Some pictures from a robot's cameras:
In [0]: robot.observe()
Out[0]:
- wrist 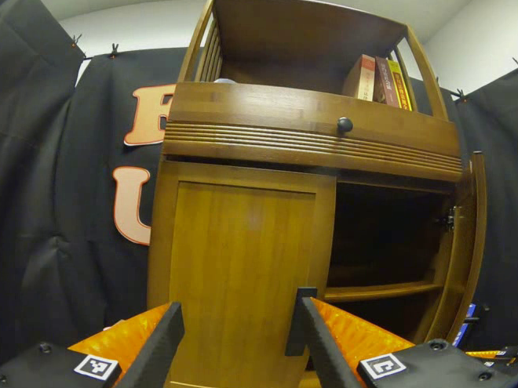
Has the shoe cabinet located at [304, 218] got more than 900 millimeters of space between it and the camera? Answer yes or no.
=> no
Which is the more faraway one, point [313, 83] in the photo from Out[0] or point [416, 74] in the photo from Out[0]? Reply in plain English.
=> Given point [313, 83] in the photo from Out[0] and point [416, 74] in the photo from Out[0], the farther one from the lens is point [416, 74] in the photo from Out[0].
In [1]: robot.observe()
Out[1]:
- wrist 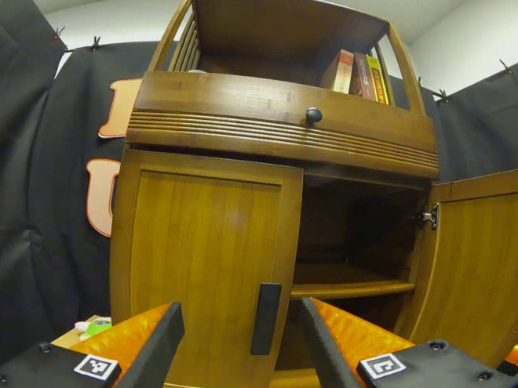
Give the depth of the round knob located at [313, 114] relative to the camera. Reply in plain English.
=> The z-distance from the camera to the round knob located at [313, 114] is 369 millimeters.
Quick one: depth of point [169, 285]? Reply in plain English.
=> From the lens, point [169, 285] is about 342 millimeters away.
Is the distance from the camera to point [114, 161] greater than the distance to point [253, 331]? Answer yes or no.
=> yes
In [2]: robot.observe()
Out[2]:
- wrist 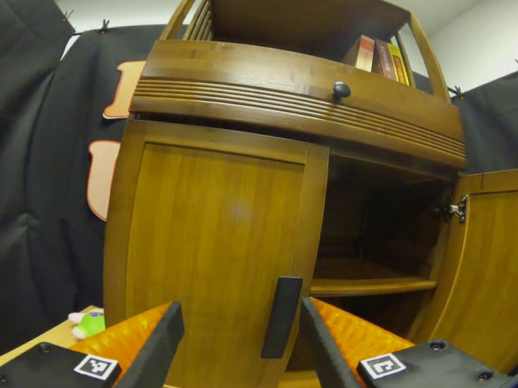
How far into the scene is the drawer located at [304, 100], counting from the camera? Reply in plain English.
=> The z-distance from the camera to the drawer located at [304, 100] is 332 millimeters.
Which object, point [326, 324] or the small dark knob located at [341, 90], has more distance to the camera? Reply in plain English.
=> Of point [326, 324] and the small dark knob located at [341, 90], the one sitting further away is the small dark knob located at [341, 90].
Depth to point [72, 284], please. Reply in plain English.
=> Point [72, 284] sits 735 millimeters from the camera.
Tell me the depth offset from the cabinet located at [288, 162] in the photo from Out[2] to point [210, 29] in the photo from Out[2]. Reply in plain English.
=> The depth gap between the cabinet located at [288, 162] in the photo from Out[2] and the farther point [210, 29] in the photo from Out[2] is 363 millimeters.
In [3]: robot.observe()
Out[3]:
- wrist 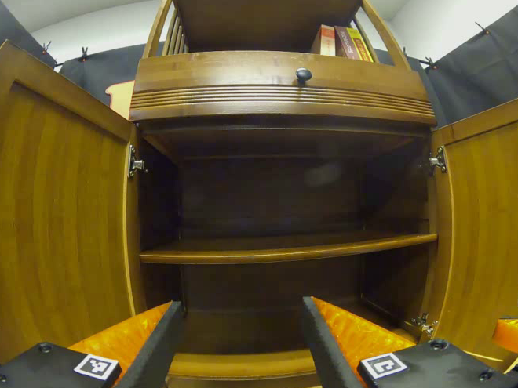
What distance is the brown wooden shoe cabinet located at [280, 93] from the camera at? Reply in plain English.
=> Looking through the camera, the brown wooden shoe cabinet located at [280, 93] is about 373 millimeters away.
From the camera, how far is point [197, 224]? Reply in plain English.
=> The estimated depth of point [197, 224] from the camera is 688 millimeters.
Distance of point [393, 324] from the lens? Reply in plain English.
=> The distance from the camera to point [393, 324] is 498 millimeters.
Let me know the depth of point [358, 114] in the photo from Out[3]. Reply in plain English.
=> Relative to the camera, point [358, 114] in the photo from Out[3] sits at a depth of 381 millimeters.
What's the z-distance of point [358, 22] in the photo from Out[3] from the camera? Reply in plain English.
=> From the lens, point [358, 22] in the photo from Out[3] is about 606 millimeters away.
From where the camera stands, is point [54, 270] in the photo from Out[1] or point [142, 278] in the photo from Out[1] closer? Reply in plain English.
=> In the depth comparison of point [54, 270] in the photo from Out[1] and point [142, 278] in the photo from Out[1], the closer one is point [142, 278] in the photo from Out[1].
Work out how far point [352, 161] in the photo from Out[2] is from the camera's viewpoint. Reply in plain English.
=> Judging by eye, point [352, 161] in the photo from Out[2] is 375 millimeters from the camera.
